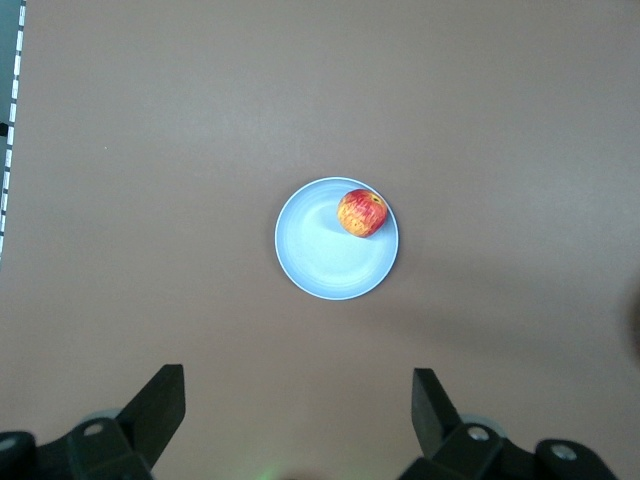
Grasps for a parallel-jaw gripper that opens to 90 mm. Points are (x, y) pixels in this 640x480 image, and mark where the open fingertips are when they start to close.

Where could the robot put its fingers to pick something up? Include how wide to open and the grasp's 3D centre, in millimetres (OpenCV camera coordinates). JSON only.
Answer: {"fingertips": [[332, 214], [391, 212]], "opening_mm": 90, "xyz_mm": [60, -47, 594]}

